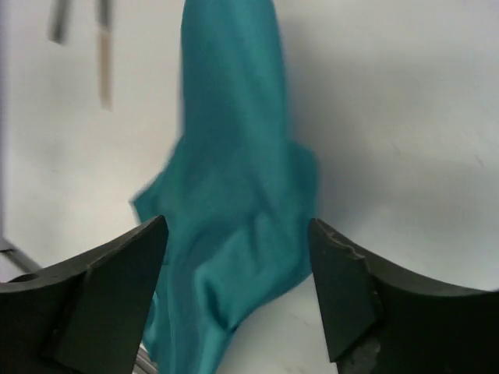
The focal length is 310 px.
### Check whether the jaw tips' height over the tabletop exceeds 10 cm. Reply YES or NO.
YES

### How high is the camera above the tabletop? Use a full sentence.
The camera is 26.1 cm above the tabletop.

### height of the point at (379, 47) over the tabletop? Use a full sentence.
Relative to the tabletop, the height of the point at (379, 47) is 0.0 cm.

